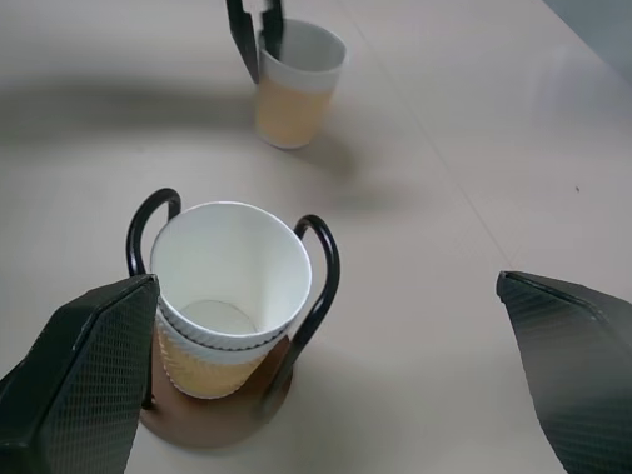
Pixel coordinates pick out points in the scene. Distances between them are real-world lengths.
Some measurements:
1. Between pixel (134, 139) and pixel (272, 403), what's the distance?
About 0.239 m
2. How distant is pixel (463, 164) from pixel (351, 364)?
About 0.261 m
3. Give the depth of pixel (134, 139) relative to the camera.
About 0.393 m
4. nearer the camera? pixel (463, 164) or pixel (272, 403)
Pixel (272, 403)
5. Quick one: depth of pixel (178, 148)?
About 0.400 m
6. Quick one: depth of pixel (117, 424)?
About 0.077 m
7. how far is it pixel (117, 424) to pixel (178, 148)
About 0.349 m
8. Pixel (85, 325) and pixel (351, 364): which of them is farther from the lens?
Pixel (351, 364)
